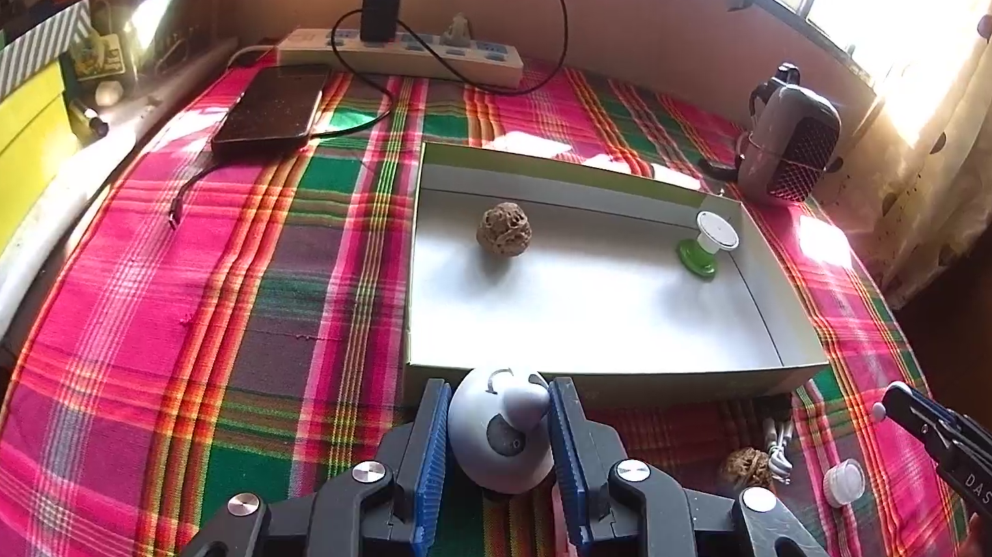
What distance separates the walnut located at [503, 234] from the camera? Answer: 21.5 cm, roughly.
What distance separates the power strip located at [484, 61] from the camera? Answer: 38.1 cm, roughly.
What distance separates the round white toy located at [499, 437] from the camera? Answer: 10.9 cm, roughly.
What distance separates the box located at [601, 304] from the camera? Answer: 23.0 cm, roughly.
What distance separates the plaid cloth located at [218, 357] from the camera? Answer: 15.9 cm, roughly.
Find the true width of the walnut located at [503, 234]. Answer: Just about 2.8 cm.
